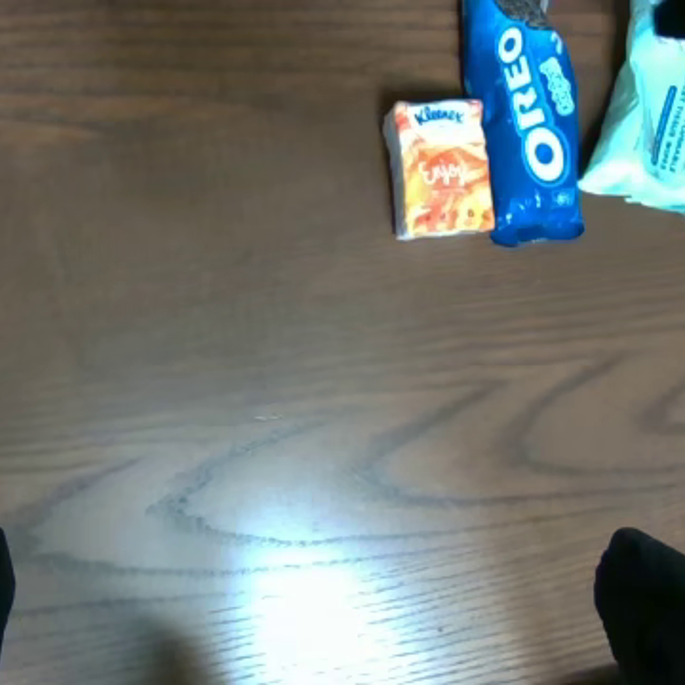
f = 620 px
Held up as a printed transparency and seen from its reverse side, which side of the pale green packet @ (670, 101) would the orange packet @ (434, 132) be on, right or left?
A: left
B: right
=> B
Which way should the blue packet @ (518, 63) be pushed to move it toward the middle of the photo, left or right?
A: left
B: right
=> A
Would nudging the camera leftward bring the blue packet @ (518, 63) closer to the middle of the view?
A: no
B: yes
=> A
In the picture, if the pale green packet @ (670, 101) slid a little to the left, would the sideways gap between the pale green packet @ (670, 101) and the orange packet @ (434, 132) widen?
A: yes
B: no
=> B
